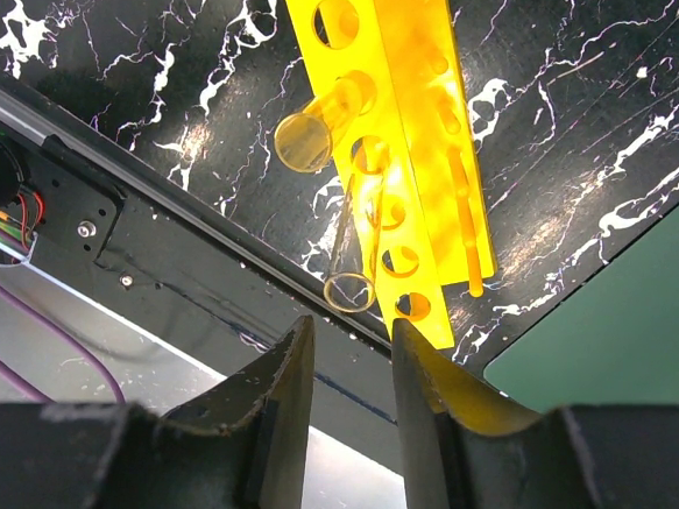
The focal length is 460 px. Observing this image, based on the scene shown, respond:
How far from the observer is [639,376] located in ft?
1.244

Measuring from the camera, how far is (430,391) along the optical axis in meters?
0.083

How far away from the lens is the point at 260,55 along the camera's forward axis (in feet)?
1.009

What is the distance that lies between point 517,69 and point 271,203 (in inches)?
7.71

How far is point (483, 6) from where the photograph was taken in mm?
275

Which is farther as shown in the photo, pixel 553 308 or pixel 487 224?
pixel 553 308

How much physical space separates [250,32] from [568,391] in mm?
388

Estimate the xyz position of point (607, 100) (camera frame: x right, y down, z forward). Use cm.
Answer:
(17.3, -10.0, 28.8)

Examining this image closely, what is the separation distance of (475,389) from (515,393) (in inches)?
14.30

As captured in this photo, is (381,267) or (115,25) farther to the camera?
(115,25)

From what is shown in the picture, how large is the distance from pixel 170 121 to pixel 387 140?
0.187 m

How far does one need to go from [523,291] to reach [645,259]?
91 millimetres

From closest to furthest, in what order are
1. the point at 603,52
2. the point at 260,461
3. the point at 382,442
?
the point at 260,461
the point at 603,52
the point at 382,442

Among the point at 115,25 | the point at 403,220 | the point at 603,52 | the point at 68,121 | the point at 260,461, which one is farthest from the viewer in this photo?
the point at 68,121

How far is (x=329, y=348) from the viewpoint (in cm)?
41.2

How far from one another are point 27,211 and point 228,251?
0.163 meters

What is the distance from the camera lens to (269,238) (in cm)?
37.1

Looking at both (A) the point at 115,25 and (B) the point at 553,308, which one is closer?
(A) the point at 115,25

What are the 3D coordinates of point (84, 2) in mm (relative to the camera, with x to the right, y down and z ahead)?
(-168, -166, 308)

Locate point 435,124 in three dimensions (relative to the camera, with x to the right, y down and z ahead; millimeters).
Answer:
(61, -83, 288)

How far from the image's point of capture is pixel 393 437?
17.73 inches

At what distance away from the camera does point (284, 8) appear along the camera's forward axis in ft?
0.958

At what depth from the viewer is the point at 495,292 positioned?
1.195 feet
